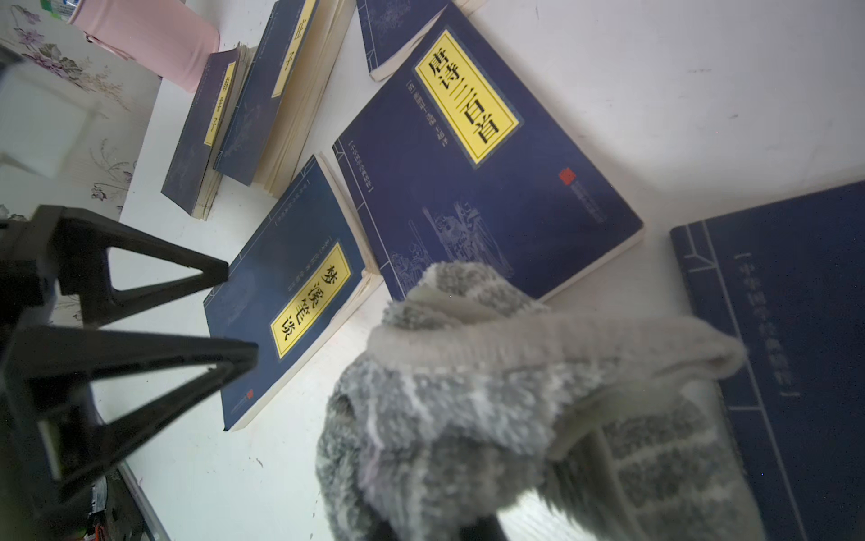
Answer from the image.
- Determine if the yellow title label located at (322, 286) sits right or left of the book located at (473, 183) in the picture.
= left
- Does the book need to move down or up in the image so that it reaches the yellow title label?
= down
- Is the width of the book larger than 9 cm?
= yes
